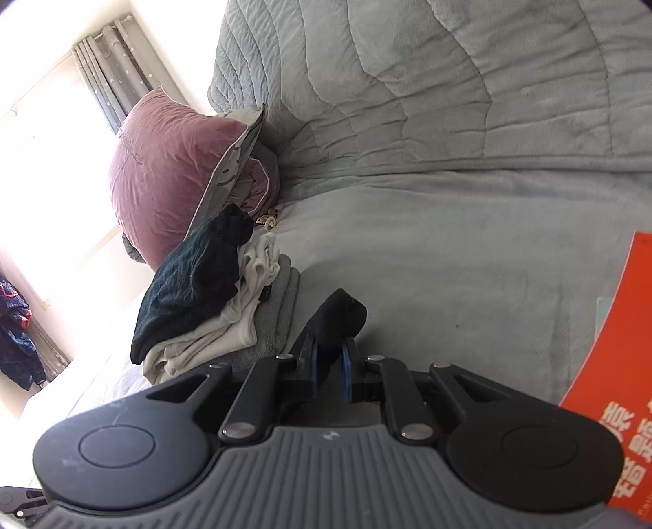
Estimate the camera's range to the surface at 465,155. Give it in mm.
~280 millimeters
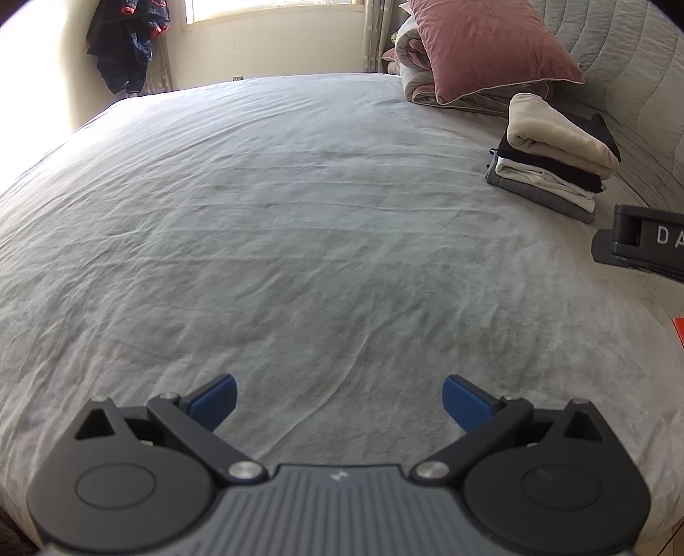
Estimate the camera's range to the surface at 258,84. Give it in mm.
~1058 millimeters
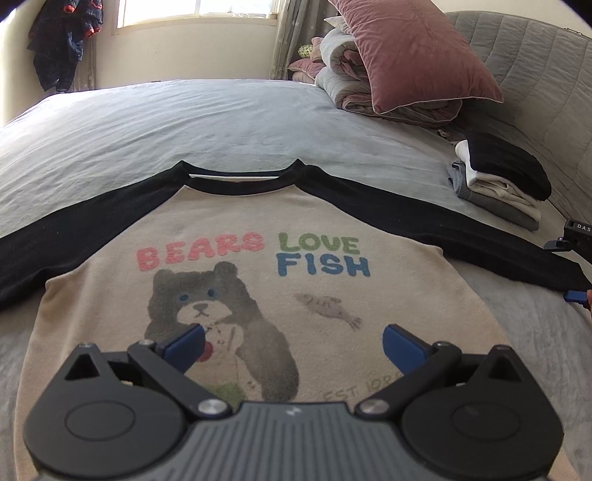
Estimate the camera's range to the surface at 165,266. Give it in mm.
~198 millimeters
